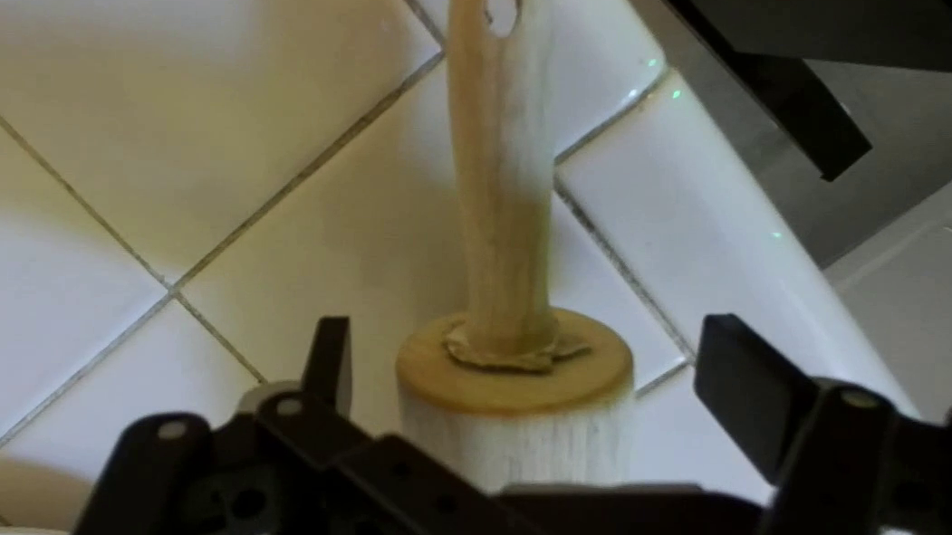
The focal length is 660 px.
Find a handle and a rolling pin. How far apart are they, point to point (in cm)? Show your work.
Handle: at (496, 65), depth ≈ 13.4 cm
Rolling pin: at (513, 368), depth ≈ 14.8 cm
Offset in the image plane ≈ 6.4 cm
Depth offset = 14.8 − 13.4 = 1.4 cm
Total distance = √(offset in the image plane² + depth offset²) = √(6.4² + 1.4²) = 6.6 cm
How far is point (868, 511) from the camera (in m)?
0.083
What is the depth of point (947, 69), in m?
0.488
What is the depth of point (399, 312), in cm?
19.4
